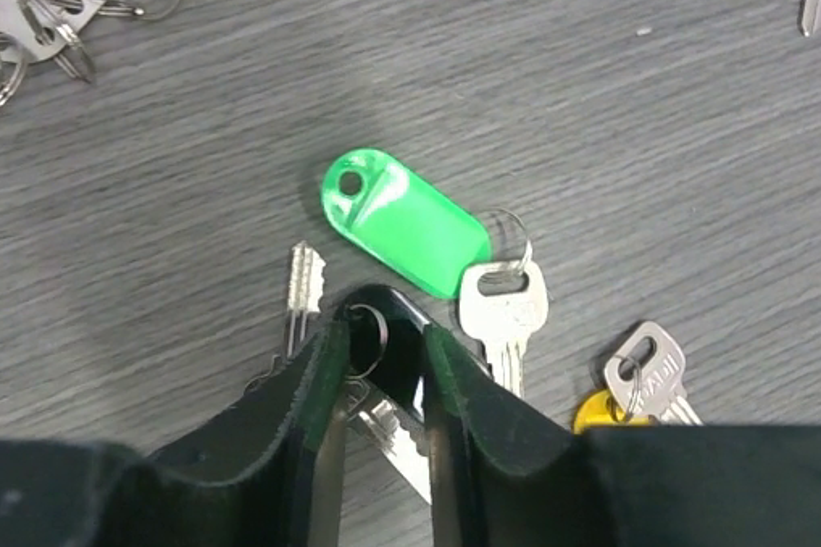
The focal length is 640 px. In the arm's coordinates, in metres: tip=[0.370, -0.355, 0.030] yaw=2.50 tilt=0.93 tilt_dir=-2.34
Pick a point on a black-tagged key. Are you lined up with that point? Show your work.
Black-tagged key: pixel (394, 338)
Where the gripper would land, going straight down: (381, 339)
Gap right in the image: about 0.003 m
Gap up in the image: about 0.000 m
Image right, in the arm's axes = (cos(yaw), sin(yaw)) = (cos(2.50), sin(2.50)) = (-0.801, 0.598)
Image up, in the arm's axes = (-sin(yaw), cos(yaw)) = (-0.598, -0.801)
Move = gap right * image right + gap up * image up = 0.003 * (-0.801, 0.598) + 0.000 * (-0.598, -0.801) = (-0.002, 0.002) m
Target = tip + move = (0.370, -0.355) + (-0.002, 0.002) = (0.368, -0.353) m
Length of the move = sqrt((-0.002)^2 + 0.002^2) = 0.003 m
Lined up (within 0.02 m)? 0.003 < 0.02, so yes
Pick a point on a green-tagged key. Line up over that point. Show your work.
Green-tagged key: pixel (400, 220)
Where the gripper would land, going straight down: (381, 339)
Gap right in the image: about 0.004 m
Gap up in the image: about 0.028 m
Image right, in the arm's axes = (cos(yaw), sin(yaw)) = (cos(2.50), sin(2.50)) = (-0.801, 0.598)
Image up, in the arm's axes = (-sin(yaw), cos(yaw)) = (-0.598, -0.801)
Move = gap right * image right + gap up * image up = 0.004 * (-0.801, 0.598) + 0.028 * (-0.598, -0.801) = (-0.020, -0.020) m
Target = tip + move = (0.370, -0.355) + (-0.020, -0.020) = (0.350, -0.375) m
Length of the move = sqrt((-0.020)^2 + (-0.020)^2) = 0.028 m
Already lined up (within 0.02 m)? 0.028 >= 0.02, so no
